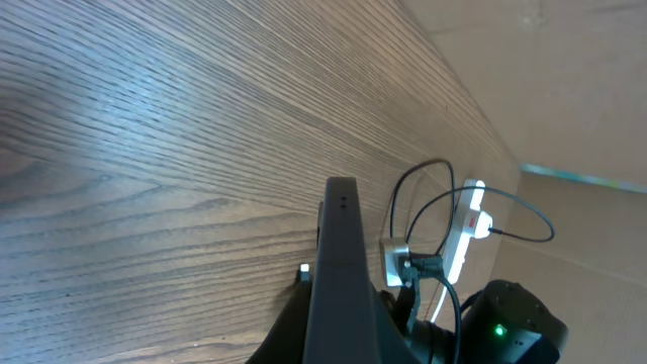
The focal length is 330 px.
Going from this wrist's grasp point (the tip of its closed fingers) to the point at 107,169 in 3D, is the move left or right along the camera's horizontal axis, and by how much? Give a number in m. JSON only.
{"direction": "left", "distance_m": 0.129}

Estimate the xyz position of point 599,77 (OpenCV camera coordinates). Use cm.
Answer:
(34.3, -13.1, 40.5)

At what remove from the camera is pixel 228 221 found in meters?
0.266

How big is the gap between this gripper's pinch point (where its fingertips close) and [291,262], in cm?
24.2

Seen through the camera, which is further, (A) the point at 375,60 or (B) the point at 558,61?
(B) the point at 558,61

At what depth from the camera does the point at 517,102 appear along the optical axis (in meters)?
0.544

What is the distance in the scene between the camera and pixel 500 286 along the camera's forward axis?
295mm

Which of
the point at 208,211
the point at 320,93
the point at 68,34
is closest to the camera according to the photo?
the point at 68,34

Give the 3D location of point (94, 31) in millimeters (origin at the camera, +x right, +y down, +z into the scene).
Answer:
(-125, -82, 176)

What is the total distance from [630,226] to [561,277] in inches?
7.83

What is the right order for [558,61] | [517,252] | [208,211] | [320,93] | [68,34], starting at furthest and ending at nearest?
[517,252]
[558,61]
[320,93]
[208,211]
[68,34]

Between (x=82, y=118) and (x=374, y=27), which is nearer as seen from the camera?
(x=82, y=118)

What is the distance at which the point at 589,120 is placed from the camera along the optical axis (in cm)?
52.3

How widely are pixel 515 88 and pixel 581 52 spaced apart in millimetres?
126

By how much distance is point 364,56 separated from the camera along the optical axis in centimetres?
34.3

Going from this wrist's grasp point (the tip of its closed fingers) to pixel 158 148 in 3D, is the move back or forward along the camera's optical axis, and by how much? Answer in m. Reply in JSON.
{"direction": "forward", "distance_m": 0.118}

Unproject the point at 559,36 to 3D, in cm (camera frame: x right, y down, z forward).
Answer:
(25.8, -16.0, 35.6)

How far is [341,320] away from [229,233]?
0.216m

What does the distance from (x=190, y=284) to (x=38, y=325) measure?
0.090 metres

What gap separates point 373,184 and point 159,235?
253mm

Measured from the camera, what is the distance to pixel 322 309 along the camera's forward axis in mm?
72

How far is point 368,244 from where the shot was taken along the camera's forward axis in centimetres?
42.9

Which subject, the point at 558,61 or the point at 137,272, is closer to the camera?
the point at 137,272

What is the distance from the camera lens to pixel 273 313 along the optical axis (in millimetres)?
327

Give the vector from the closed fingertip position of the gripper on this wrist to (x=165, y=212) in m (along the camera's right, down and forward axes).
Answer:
(-0.109, -0.013, 0.131)

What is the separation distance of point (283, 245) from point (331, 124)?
0.417 ft

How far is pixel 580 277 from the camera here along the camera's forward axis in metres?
0.839
